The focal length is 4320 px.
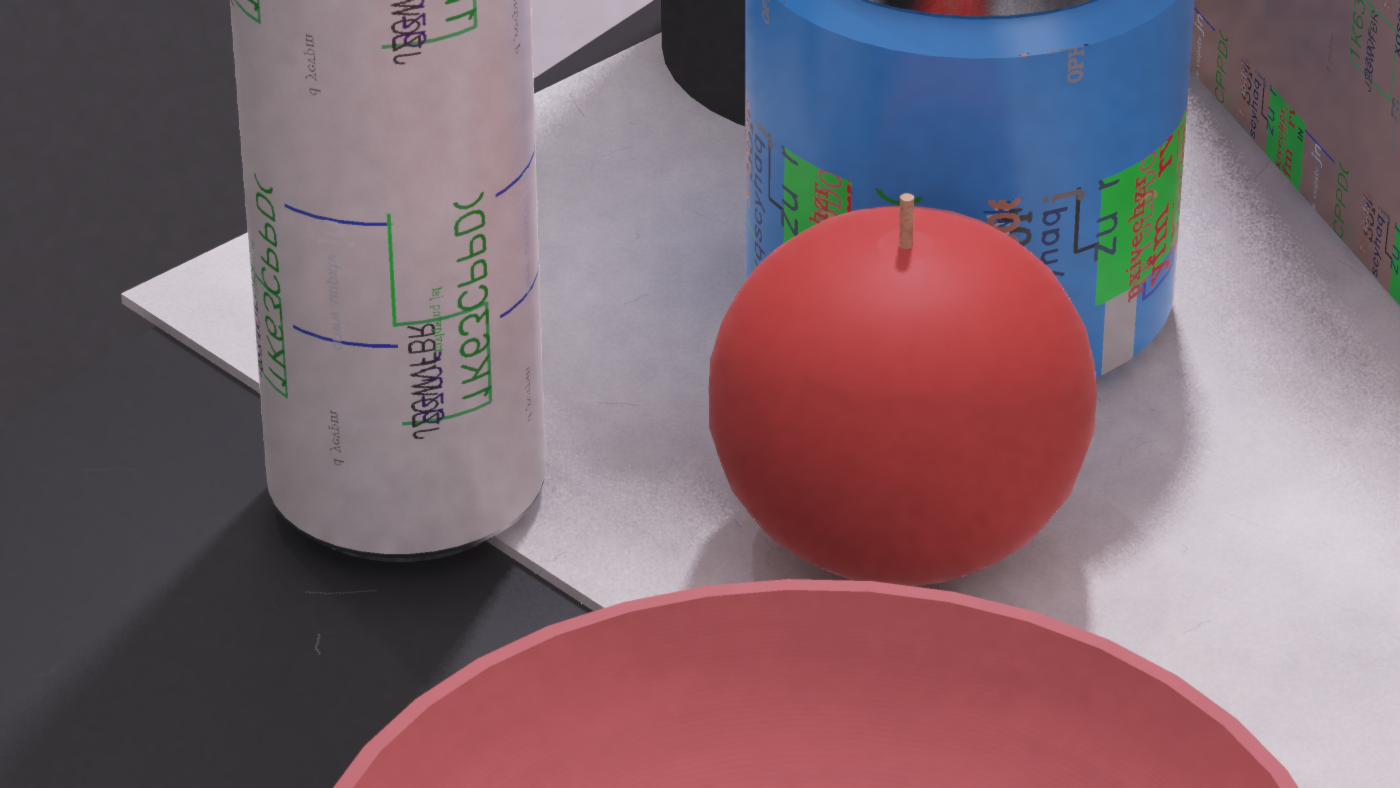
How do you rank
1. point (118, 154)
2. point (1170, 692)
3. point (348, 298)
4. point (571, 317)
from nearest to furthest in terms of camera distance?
point (1170, 692)
point (348, 298)
point (571, 317)
point (118, 154)

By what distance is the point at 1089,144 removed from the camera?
814mm

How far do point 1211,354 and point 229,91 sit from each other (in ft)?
2.148

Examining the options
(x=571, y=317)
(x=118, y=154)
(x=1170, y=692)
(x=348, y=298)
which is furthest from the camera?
(x=118, y=154)

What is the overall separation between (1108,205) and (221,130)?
0.682 metres

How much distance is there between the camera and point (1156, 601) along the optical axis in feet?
2.619

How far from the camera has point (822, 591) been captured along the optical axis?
2.437 feet

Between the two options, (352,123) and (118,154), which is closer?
(352,123)

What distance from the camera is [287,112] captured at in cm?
75.4

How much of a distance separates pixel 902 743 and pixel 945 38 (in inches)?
5.46

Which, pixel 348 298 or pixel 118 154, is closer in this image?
pixel 348 298

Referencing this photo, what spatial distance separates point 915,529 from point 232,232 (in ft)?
2.455

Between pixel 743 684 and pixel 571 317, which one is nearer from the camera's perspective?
pixel 743 684

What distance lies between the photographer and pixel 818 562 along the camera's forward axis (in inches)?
30.96

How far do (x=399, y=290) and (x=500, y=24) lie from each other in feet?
0.173

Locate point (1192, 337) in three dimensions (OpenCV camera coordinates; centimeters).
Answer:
(9.9, -1.1, 86.9)

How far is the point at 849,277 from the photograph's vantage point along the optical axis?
77.1cm

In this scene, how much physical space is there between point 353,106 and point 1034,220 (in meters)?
0.143

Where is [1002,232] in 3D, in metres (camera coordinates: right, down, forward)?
(0.055, -0.030, 0.791)

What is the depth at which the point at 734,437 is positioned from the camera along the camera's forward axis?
0.780m

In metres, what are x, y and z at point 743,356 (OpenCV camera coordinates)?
(0.008, -0.007, 0.777)

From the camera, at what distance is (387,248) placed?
2.508 feet

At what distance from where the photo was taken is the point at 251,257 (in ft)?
2.586
